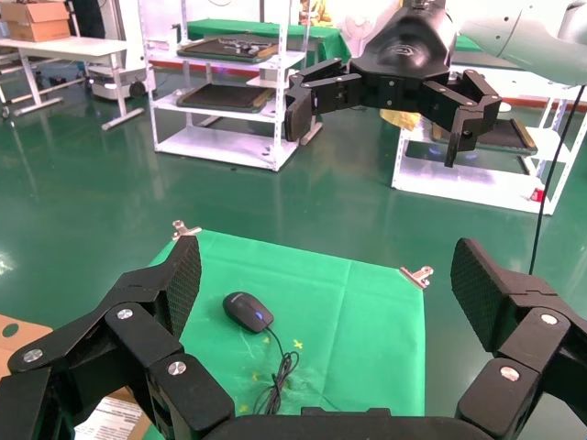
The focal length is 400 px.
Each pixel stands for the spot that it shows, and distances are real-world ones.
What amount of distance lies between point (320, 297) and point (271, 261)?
0.483 feet

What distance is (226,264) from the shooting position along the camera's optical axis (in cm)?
87.2

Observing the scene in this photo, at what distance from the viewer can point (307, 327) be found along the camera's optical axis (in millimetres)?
733

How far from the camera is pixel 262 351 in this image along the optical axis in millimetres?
684

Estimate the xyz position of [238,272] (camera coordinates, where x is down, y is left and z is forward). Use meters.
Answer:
(0.112, 0.115, 0.851)

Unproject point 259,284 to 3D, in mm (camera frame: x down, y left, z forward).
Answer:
(134, 70, 825)

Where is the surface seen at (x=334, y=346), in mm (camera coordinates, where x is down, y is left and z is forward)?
(223, -73, 701)

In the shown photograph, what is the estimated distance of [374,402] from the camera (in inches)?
24.11

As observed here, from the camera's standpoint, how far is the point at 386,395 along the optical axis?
0.62 metres

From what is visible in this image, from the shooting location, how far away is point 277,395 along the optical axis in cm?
60.9

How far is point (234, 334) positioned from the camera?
71.1cm

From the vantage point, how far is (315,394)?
620mm

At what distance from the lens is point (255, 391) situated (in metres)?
0.62
